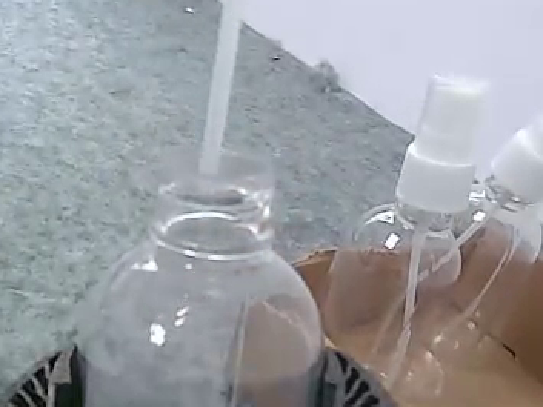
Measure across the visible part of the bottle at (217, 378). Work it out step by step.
Physical size ≈ 4.2 cm
Endpoints: (84, 367), (315, 387)
Apparent size = sqrt((315 - 84)^2 + (387 - 367)^2) = 232 px
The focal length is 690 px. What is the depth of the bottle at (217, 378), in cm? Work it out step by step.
Distance from the camera = focal length * physical size / apparent size = 690 * 4.2 / 232 = 12.5 cm
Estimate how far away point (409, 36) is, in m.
0.54
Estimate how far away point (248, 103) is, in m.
0.52
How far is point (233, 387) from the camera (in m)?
0.12
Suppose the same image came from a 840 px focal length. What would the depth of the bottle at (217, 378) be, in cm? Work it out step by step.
Distance from the camera = focal length * physical size / apparent size = 840 * 4.2 / 232 = 15.2 cm
